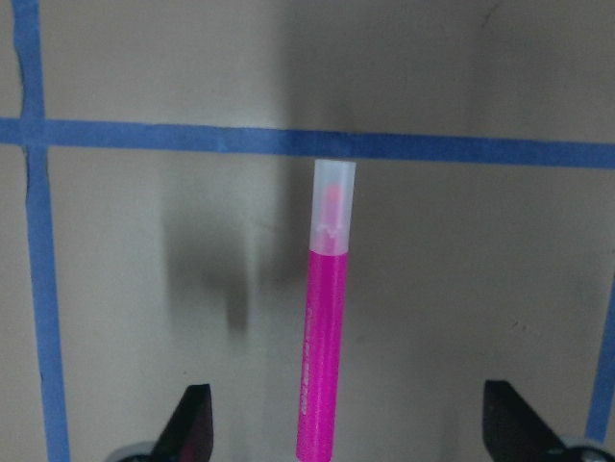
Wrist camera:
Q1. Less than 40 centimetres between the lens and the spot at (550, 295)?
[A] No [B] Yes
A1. B

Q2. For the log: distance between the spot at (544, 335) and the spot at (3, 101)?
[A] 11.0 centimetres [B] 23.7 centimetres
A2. B

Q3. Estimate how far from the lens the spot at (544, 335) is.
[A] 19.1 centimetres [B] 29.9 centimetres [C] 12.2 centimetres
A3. A

